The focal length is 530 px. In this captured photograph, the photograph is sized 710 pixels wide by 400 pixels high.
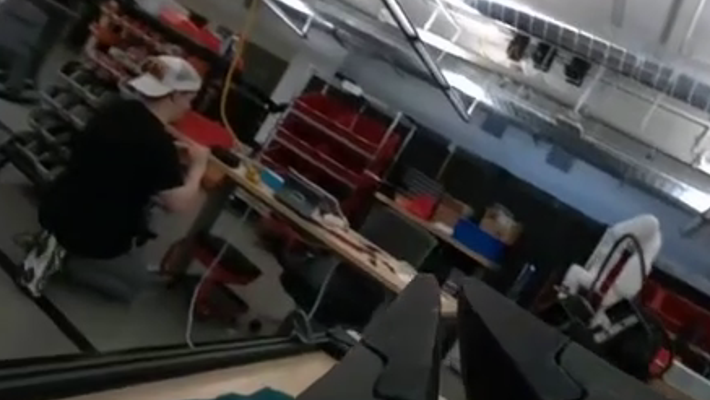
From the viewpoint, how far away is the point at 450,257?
4.280 metres

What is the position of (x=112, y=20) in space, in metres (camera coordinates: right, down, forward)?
(-1.549, -1.156, 3.556)

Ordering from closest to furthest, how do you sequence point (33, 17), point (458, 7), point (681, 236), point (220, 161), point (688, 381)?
point (688, 381), point (220, 161), point (33, 17), point (458, 7), point (681, 236)

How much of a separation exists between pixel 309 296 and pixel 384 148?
2.549m

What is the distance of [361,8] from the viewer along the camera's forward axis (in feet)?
16.854

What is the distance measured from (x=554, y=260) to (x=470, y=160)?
4.027ft

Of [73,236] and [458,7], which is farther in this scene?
[458,7]

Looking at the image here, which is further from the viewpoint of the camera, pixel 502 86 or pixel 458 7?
pixel 502 86

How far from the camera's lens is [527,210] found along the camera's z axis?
472.4cm

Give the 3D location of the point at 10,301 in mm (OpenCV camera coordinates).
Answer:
(-1317, 393, 2120)

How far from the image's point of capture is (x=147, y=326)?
251.4 centimetres

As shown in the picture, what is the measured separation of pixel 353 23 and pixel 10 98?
9.618 feet

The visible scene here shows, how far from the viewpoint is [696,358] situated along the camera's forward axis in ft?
10.429

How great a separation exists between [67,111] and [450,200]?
3.078 metres

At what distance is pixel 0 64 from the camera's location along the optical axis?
138.55 inches

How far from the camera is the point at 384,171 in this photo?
5139 mm

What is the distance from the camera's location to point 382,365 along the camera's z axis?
2.64 inches

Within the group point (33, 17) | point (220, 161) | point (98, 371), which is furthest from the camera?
point (33, 17)

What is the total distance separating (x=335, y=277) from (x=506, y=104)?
2893 mm

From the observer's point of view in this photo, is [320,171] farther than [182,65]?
Yes

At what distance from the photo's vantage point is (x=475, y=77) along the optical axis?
4962mm

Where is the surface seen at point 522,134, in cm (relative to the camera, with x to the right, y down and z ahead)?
(161.5, -63.1, 495.0)

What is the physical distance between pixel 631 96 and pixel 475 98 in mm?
1459
